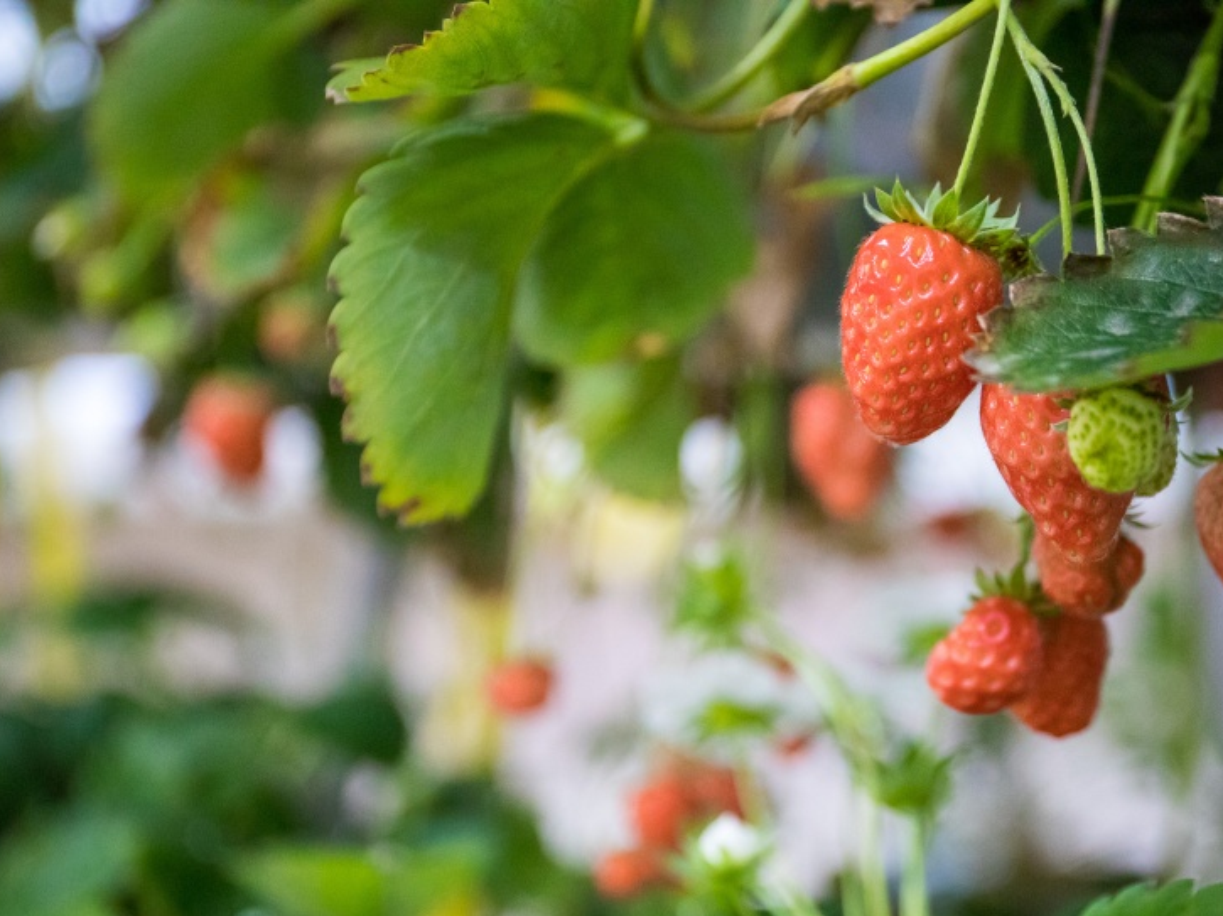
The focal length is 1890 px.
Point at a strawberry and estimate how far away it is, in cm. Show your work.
Pixel: (918, 309)
Edge pixels: (888, 441), (945, 198)
Apparent span = √((945 - 888)² + (441 - 198)²) = 250 px
Physical span ≈ 4.3 cm
Distance = focal length × physical span / apparent span = 1890 × 4.3 / 250 = 32.5 cm
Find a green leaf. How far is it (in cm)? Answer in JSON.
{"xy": [1212, 292], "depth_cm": 30.3}
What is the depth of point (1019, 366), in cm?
29.2
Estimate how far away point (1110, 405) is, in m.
0.30
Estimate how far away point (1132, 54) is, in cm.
40.2
